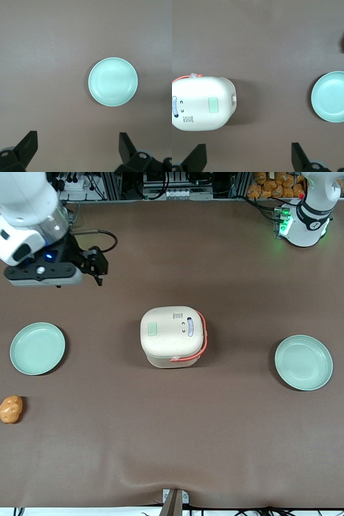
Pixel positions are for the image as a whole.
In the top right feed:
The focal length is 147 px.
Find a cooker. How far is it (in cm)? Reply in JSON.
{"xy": [199, 103], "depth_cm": 41.7}
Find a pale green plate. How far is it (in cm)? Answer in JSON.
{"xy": [337, 96], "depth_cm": 57.3}
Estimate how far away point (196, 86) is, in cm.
41.5
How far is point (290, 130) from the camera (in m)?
0.60
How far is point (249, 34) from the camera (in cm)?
57.3
